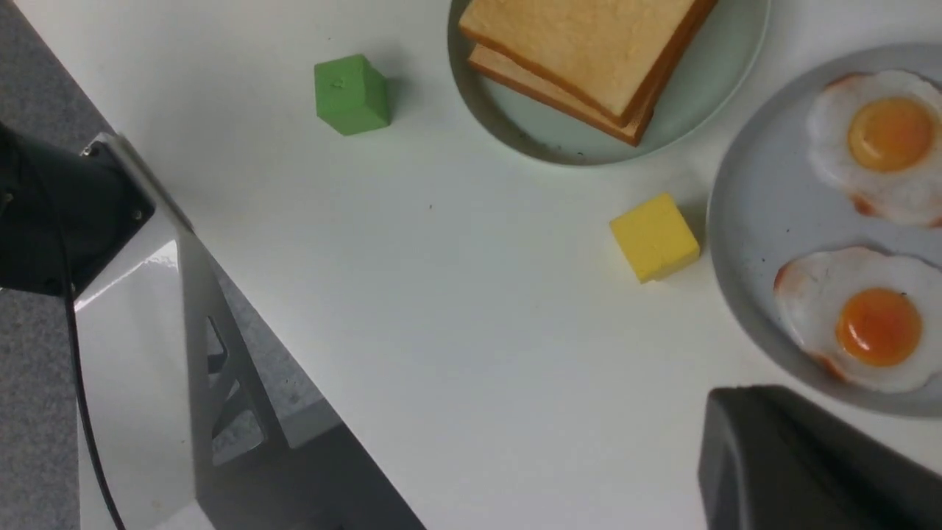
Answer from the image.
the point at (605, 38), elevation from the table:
4.1 cm
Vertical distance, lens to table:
38.7 cm
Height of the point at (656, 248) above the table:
3.6 cm
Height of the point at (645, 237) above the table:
3.6 cm
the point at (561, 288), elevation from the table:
0.0 cm
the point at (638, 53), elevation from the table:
4.0 cm
